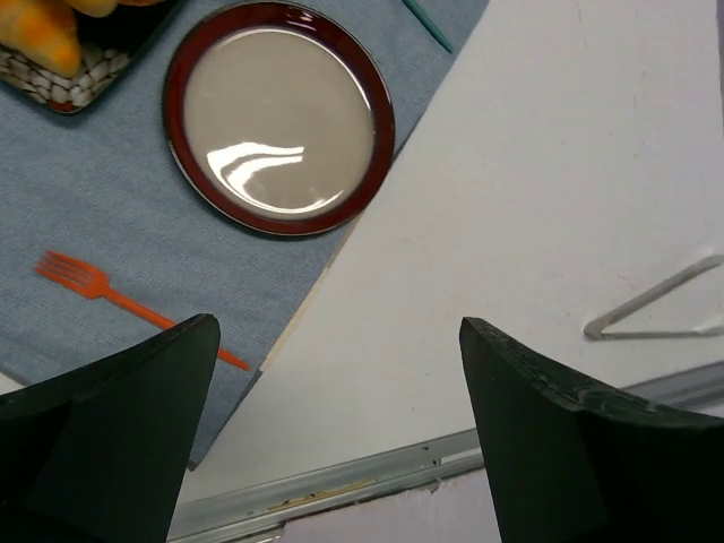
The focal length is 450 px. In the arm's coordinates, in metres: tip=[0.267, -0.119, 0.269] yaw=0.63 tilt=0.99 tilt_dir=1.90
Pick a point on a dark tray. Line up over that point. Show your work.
Dark tray: pixel (62, 83)
Going straight down, the gripper lands at: (229, 305)
Offset right in the picture: about -0.124 m
Offset up in the picture: about 0.165 m
Picture right, in the arm's axes = (cos(yaw), sin(yaw)) = (cos(0.63), sin(0.63)) = (0.808, 0.589)
Picture up, in the arm's axes = (-sin(yaw), cos(yaw)) = (-0.589, 0.808)
Move = offset right * picture right + offset up * picture up = -0.124 * (0.808, 0.589) + 0.165 * (-0.589, 0.808) = (-0.197, 0.060) m
New position = tip + move = (0.267, -0.119) + (-0.197, 0.060) = (0.070, -0.059) m
Distance to move = sqrt((-0.197)^2 + 0.060^2) = 0.206 m
Lined up already (within 0.02 m)? 0.206 >= 0.02, so no
